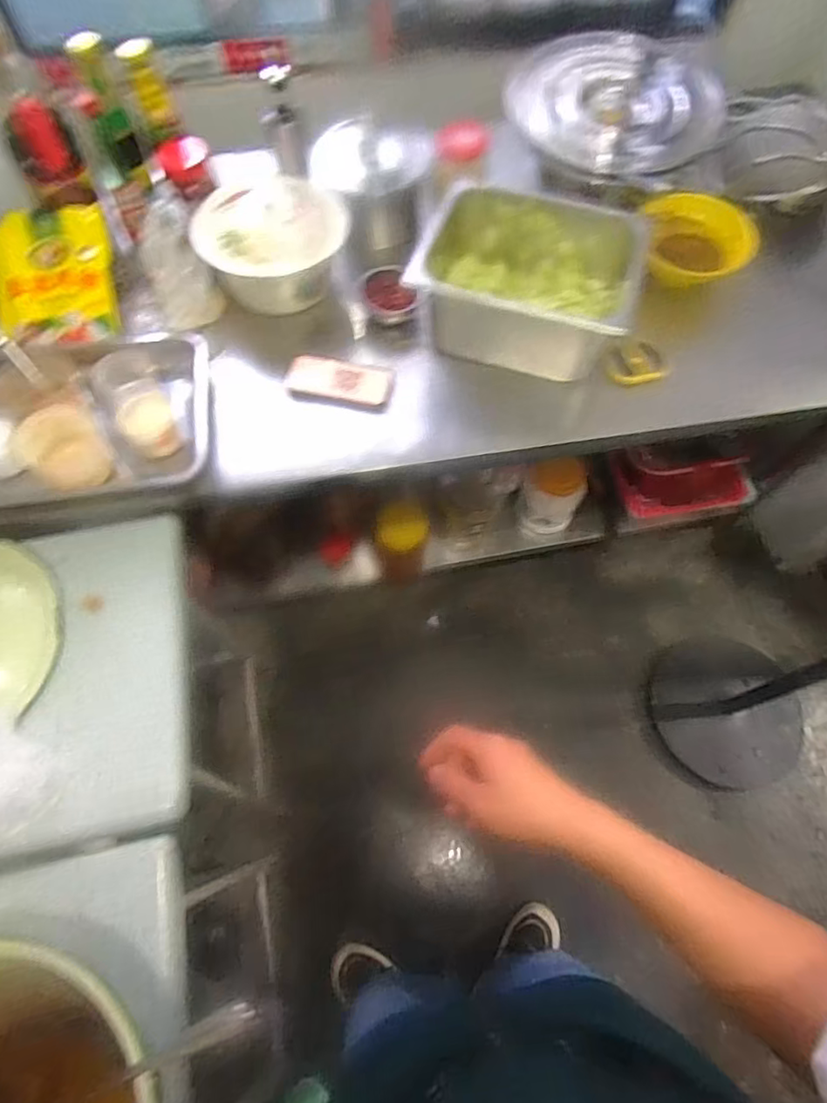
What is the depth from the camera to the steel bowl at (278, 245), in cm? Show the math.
Edges: (189, 237), (347, 237)
Actual span across the view ≈ 26.2 cm
Apparent span = 347 - 189 = 158 px
Focal length ≈ 580 px
Depth = focal length * actual span / apparent span = 580 * 26.2 / 158 = 96.2 cm
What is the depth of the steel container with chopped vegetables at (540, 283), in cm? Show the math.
Edges: (405, 266), (635, 317)
Actual span across the view ≈ 37.0 cm
Apparent span = sqrt((635 - 405)^2 + (317 - 266)^2) = 236 px
Depth = focal length * actual span / apparent span = 580 * 37.0 / 236 = 90.9 cm
